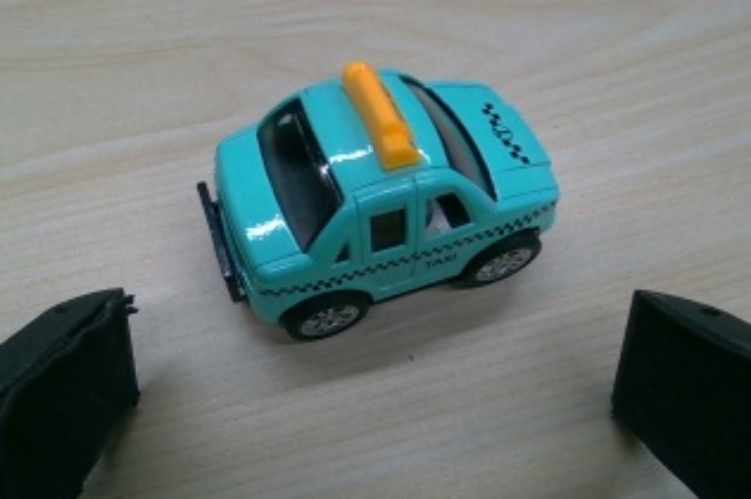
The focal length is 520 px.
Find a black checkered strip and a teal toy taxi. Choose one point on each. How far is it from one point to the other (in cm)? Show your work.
Black checkered strip: pixel (326, 283), depth ≈ 9.1 cm
Teal toy taxi: pixel (388, 191), depth ≈ 8.1 cm
Difference in the image plane ≈ 1.7 cm
Depth difference = 9.1 - 8.1 = 1.0 cm
Distance = sqrt(difference in the image plane^2 + depth difference^2) = sqrt(1.7^2 + 1.0^2) = 2.0 cm
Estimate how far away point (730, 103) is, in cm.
13.2
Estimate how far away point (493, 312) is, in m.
0.107
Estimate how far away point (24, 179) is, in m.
0.123
